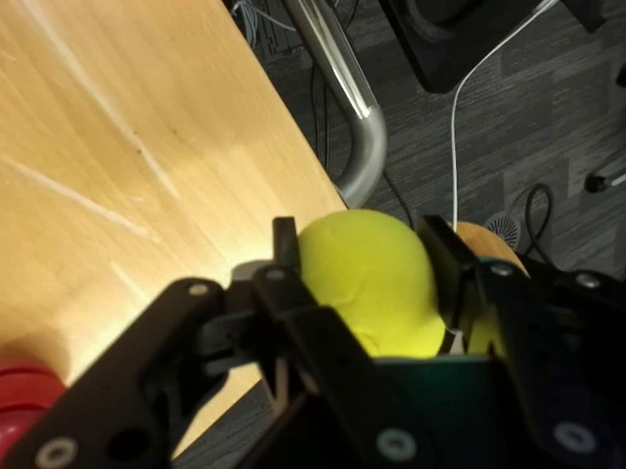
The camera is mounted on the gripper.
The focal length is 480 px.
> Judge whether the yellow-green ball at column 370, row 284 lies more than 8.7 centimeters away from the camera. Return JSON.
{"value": true}
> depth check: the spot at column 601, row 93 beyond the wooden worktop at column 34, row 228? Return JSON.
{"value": true}
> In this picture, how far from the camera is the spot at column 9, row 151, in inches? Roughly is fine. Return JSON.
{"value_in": 8}
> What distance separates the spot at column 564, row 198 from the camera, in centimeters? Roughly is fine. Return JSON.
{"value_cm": 181}
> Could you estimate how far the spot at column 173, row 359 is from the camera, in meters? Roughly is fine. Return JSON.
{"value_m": 0.10}
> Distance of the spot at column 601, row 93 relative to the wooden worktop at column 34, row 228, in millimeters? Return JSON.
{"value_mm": 1995}
